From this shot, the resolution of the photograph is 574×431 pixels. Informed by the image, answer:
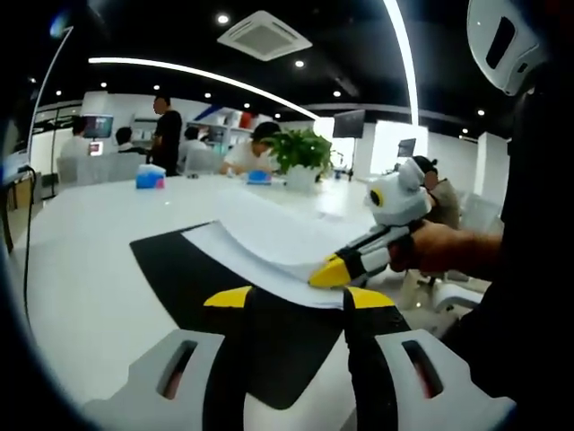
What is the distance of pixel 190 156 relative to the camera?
2.057 meters

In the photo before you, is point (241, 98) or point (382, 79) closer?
point (382, 79)

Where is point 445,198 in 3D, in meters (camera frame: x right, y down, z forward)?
(0.891, -0.068, 0.875)

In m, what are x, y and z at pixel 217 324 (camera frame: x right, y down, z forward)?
(-0.033, 0.048, 0.065)

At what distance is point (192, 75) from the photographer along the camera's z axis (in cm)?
331.5

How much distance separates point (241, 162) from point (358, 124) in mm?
1455

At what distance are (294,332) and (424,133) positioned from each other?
596.3 centimetres

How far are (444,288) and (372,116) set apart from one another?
5.786 m

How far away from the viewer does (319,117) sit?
566.4 centimetres

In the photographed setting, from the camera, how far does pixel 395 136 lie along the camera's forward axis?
462.5 centimetres

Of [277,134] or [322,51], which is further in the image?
[322,51]

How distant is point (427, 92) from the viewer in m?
2.788

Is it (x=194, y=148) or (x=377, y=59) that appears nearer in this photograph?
(x=194, y=148)

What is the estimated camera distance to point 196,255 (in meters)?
0.240

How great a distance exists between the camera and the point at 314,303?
18.2 cm

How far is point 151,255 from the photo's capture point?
0.685 feet

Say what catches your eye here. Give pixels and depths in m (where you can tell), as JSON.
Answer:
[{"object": "potted plant", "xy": [300, 153], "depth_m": 0.828}, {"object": "blue tissue box", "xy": [150, 178], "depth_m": 0.595}, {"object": "white table", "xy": [99, 233]}, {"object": "bound document", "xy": [269, 238]}, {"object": "black mat", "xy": [179, 269], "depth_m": 0.199}]

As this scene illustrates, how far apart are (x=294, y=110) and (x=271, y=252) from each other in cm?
658.5
